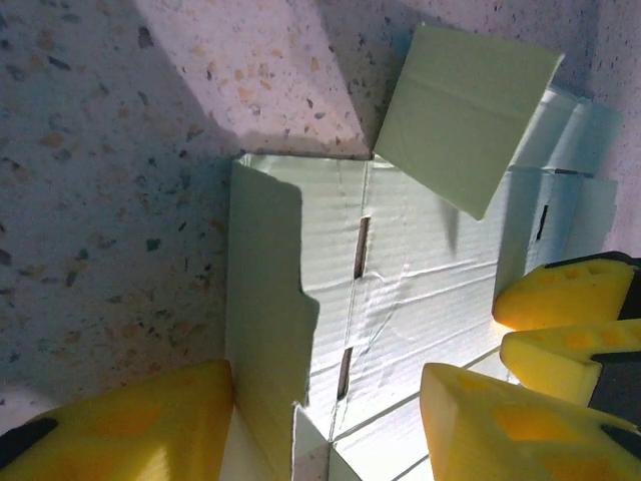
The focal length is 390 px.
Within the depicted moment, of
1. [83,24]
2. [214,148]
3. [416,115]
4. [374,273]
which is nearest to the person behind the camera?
[83,24]

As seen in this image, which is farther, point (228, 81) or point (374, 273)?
point (374, 273)

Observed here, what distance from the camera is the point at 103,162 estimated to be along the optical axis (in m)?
0.07

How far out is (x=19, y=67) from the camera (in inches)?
2.44

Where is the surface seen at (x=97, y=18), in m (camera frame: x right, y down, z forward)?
(-0.039, -0.038, 0.067)

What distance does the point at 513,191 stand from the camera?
186 millimetres

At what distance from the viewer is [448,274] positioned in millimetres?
166

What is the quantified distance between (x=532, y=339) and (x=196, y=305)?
0.14 m

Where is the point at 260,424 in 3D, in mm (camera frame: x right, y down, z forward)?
(-13, 41, 87)

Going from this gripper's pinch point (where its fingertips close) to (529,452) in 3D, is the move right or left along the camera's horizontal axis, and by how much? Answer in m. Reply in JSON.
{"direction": "right", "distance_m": 0.029}

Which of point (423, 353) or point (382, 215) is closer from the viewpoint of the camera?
point (382, 215)

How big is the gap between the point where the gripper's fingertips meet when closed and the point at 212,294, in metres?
0.04

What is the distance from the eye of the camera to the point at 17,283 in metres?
0.07

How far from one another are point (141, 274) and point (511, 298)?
0.18 meters

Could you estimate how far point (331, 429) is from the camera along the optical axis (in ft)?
0.46

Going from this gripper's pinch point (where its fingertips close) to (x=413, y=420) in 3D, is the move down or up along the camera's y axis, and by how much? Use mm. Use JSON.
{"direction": "down", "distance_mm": 50}

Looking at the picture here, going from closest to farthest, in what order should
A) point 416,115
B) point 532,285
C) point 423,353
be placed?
1. point 416,115
2. point 423,353
3. point 532,285

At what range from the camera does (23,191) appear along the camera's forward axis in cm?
6.6

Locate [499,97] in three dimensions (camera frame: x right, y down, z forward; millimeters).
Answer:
(42, -34, 91)

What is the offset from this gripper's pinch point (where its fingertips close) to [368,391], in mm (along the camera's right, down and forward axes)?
(17, 24, 57)

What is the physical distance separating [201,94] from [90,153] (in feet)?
0.08

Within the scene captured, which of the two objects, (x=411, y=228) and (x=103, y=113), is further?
(x=411, y=228)

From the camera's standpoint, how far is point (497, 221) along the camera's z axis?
183mm

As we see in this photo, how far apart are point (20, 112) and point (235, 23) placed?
1.74 inches

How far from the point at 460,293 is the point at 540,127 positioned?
0.09m

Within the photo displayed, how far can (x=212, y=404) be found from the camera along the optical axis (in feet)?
0.26

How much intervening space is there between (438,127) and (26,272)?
0.10 m
